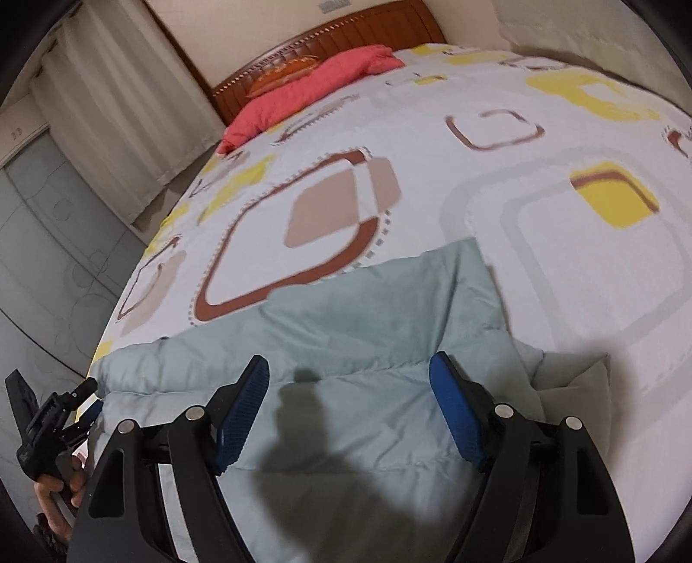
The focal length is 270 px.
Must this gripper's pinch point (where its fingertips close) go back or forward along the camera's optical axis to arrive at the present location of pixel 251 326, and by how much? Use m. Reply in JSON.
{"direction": "forward", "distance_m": 0.042}

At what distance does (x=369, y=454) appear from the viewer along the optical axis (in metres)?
0.108

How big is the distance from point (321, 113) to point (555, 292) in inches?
28.67

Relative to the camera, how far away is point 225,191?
0.546 metres

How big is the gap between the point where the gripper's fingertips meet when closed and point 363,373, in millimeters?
14

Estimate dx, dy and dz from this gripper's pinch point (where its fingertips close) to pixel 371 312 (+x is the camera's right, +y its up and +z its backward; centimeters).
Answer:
(1.0, 2.5, -1.4)

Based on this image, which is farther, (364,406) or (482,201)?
(482,201)

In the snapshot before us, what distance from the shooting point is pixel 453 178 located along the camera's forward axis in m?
0.213

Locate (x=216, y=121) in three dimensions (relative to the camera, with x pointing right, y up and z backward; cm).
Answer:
(-80.2, 101.0, -119.9)

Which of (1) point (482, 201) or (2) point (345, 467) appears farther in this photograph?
(1) point (482, 201)

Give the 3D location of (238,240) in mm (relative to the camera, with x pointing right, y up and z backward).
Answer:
(-149, 67, -329)

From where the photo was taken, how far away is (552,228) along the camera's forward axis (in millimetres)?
139

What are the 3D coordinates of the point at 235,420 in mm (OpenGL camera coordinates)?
(-38, -43, -75)

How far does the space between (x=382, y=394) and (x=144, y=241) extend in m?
2.723

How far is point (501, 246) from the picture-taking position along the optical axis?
6.01 inches

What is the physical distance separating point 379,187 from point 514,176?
132mm

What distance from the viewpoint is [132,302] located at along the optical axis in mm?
463

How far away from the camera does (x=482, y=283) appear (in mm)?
133

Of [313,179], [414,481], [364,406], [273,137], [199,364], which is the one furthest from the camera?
[273,137]

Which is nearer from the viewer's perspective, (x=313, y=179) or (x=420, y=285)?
(x=420, y=285)

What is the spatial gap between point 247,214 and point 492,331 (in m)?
0.368

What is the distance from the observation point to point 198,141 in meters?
1.342

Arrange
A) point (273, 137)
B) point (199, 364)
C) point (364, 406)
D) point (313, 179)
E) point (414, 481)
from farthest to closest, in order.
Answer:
point (273, 137)
point (313, 179)
point (199, 364)
point (364, 406)
point (414, 481)

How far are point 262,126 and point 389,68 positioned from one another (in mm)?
567

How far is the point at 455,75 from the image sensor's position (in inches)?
17.18

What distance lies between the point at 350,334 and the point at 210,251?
0.310 metres

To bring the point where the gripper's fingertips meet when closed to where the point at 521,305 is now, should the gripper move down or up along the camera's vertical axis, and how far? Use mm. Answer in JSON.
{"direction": "up", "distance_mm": 28}
